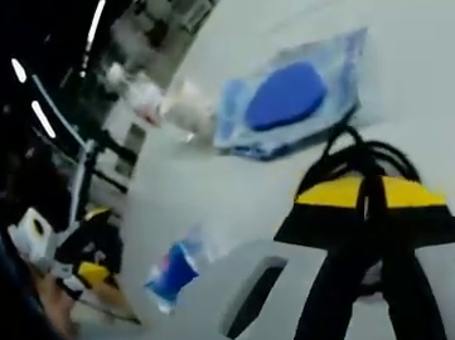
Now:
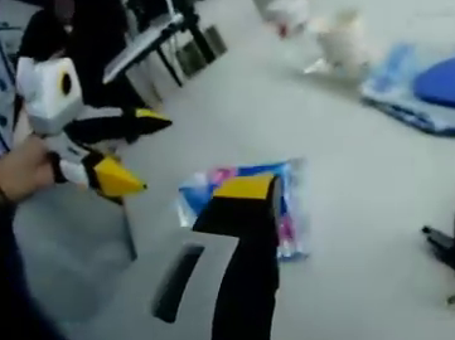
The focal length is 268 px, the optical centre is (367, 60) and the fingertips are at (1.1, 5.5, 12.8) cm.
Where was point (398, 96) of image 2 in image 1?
[238, 136]
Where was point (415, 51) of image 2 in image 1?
[245, 82]
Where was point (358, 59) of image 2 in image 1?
[205, 116]
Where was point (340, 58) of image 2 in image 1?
[193, 123]
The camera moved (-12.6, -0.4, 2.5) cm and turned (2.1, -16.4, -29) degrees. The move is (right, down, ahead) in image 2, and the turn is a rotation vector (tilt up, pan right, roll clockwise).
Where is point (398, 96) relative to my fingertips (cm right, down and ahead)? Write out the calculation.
Match in image 1: (238, 136)
Lens distortion: too large to triangulate
Depth by eye ≈ 28.3 cm
Right of the camera ≈ 3.4 cm
Down from the camera ≈ 3.9 cm
Offset = (right, down, depth) − fingertips = (3.4, 3.9, 28.3) − (1.1, 5.5, 12.8) = (2.3, -1.6, 15.5) cm
Between the fingers? no
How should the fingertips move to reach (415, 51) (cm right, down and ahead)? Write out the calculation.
Match in image 1: (245, 82)
Lens distortion: too large to triangulate
Depth by eye ≈ 33.6 cm
Right of the camera = (x − centre x) × depth / focal length = (415 − 367) × 33.6 / 268 = 6.0 cm
Down from the camera = (y − centre y) × depth / focal length = (51 − 60) × 33.6 / 268 = -1.1 cm
Offset = (right, down, depth) − fingertips = (6.0, -1.1, 33.6) − (1.1, 5.5, 12.8) = (4.9, -6.6, 20.8) cm
Between the fingers? no
